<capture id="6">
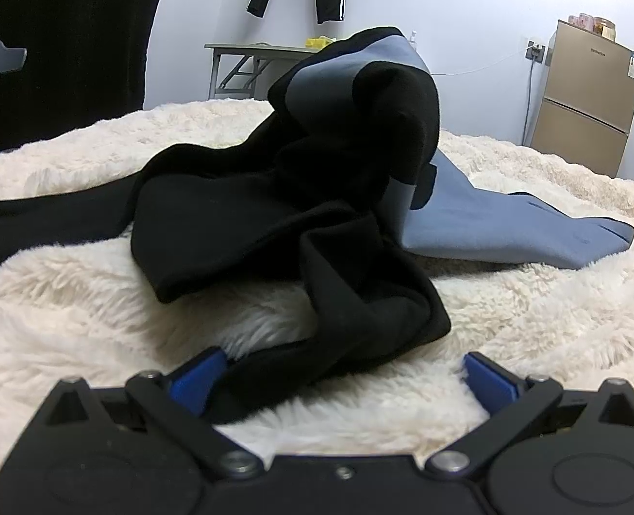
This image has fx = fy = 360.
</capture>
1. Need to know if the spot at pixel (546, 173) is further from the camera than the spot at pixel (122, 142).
Yes.
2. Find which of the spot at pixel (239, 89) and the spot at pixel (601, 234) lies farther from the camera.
The spot at pixel (239, 89).
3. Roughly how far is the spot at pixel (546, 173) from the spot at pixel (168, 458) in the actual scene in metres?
About 0.605 meters.
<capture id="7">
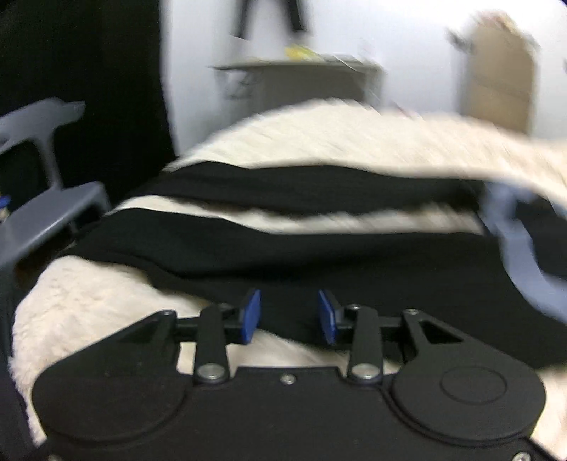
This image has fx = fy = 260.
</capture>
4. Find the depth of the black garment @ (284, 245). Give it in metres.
About 0.157 meters.
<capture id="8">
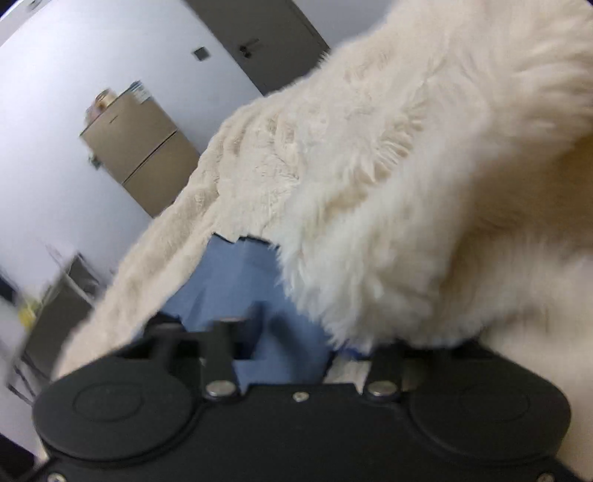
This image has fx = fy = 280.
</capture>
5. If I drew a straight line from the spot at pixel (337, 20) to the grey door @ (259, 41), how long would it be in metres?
About 0.595 meters.
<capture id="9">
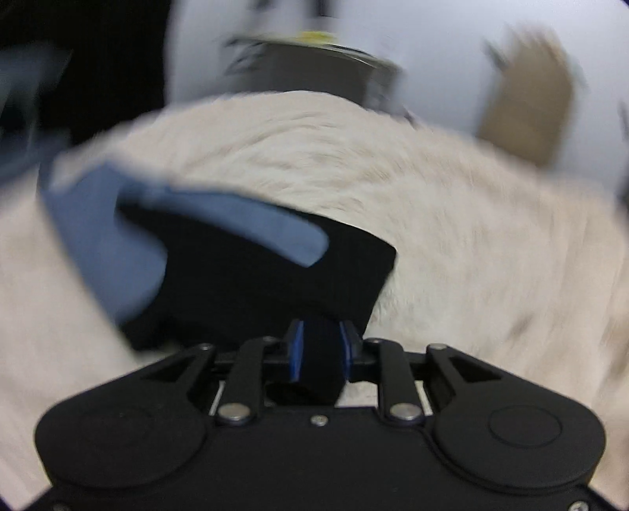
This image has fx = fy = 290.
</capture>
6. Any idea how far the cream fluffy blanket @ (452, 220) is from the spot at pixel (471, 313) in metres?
About 0.182 meters.
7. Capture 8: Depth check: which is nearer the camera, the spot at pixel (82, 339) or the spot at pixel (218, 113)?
The spot at pixel (82, 339).
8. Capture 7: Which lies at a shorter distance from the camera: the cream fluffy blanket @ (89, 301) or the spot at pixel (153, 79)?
The cream fluffy blanket @ (89, 301).
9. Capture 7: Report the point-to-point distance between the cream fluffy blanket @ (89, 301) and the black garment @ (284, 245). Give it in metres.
About 0.158 meters.
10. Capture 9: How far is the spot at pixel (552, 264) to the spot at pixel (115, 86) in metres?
About 1.919 meters.
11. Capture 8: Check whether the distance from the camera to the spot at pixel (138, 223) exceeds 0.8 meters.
Yes.
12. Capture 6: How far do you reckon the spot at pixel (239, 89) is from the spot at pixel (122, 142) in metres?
About 1.606 meters.
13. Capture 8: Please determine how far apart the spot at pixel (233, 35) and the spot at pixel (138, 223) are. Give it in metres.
About 1.368 meters.
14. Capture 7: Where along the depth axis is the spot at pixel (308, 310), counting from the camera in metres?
About 0.134 meters.
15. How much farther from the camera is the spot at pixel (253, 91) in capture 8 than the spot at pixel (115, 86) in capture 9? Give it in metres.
0.510 meters.
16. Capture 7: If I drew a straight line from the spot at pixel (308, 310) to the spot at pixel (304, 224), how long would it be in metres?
About 0.084 meters.
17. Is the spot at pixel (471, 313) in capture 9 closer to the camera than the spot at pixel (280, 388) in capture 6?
No.
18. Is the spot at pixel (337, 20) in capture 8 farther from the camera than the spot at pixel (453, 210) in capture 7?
Yes.
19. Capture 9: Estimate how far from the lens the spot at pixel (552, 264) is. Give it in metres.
About 0.353 meters.
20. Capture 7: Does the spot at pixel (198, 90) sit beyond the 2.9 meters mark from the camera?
No.
